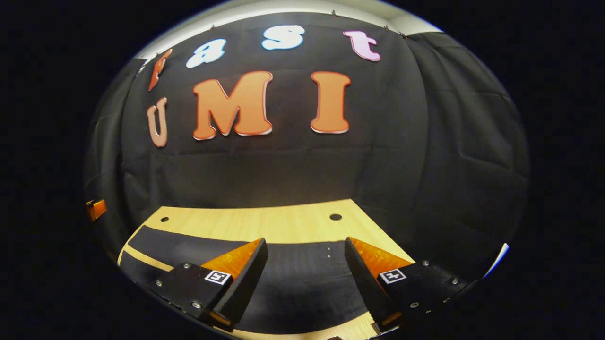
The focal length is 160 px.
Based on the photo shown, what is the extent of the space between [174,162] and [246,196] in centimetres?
47.0

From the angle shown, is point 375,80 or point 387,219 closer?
point 375,80

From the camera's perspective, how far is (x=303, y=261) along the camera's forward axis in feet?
1.266

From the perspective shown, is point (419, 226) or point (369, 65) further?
point (419, 226)

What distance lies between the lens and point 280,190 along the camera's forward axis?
2.431 feet

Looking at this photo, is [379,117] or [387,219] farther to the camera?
[387,219]

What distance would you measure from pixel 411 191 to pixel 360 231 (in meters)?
0.491

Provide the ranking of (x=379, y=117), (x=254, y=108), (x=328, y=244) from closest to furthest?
(x=328, y=244)
(x=254, y=108)
(x=379, y=117)

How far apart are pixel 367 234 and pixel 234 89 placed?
0.852 meters

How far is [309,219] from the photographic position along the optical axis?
63.4cm

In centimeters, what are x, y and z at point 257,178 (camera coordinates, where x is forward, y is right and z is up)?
(69.5, -21.6, -2.6)

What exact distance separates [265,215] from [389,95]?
916 millimetres

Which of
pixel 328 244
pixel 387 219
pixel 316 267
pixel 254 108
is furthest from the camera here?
pixel 387 219

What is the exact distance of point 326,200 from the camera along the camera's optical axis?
2.666 feet

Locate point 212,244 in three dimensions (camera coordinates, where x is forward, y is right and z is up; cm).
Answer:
(40.8, -32.0, -28.3)

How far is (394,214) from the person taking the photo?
811 mm

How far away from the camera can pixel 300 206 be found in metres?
0.760

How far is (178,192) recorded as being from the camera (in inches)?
26.12

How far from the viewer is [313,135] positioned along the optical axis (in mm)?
640

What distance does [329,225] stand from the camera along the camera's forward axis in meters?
0.583

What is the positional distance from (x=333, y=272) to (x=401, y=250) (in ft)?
0.862

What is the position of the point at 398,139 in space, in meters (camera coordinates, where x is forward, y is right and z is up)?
(0.660, 0.491, 0.202)

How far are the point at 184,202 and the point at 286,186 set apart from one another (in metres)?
0.645
